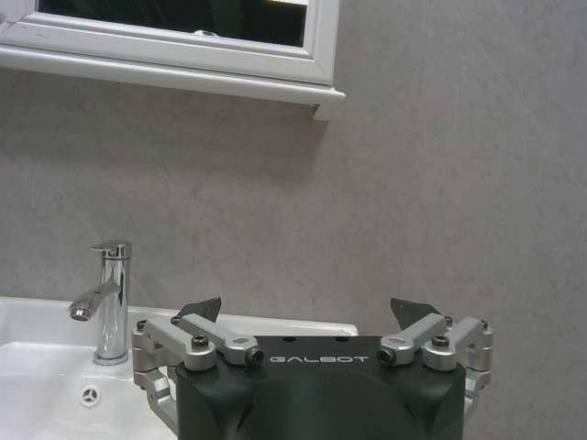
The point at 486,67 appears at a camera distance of 67 centimetres.
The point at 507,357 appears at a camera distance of 68 centimetres.
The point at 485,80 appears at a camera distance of 67 centimetres.
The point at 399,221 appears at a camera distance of 66 centimetres.
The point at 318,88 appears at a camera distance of 53 centimetres.
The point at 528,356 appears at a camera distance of 69 centimetres.
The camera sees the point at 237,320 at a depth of 63 centimetres.
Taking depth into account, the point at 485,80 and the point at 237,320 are 64 centimetres apart.
